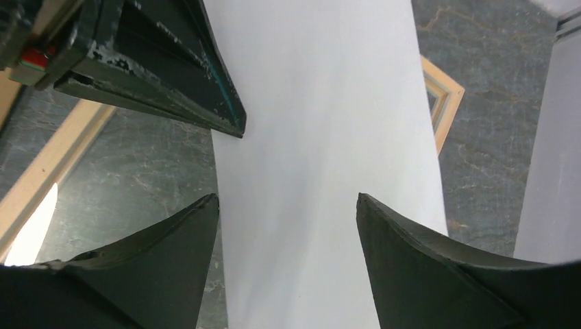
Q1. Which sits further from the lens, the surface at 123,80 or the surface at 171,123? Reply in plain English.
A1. Between the surface at 171,123 and the surface at 123,80, the object deeper in the scene is the surface at 171,123.

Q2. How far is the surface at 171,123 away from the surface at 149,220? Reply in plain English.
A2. Taking depth into account, the surface at 171,123 and the surface at 149,220 are 93 mm apart.

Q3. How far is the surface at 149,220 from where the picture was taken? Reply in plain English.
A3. The distance from the camera to the surface at 149,220 is 270 mm.

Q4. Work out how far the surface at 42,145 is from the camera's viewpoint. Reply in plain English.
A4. The surface at 42,145 is at a depth of 252 mm.

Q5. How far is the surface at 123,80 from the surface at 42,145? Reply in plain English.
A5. The segment joining the surface at 123,80 and the surface at 42,145 has a length of 211 mm.

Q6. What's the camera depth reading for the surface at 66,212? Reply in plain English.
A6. The distance between the lens and the surface at 66,212 is 252 mm.

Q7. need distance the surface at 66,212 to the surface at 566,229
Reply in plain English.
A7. A straight line from the surface at 66,212 to the surface at 566,229 would be 581 mm long.

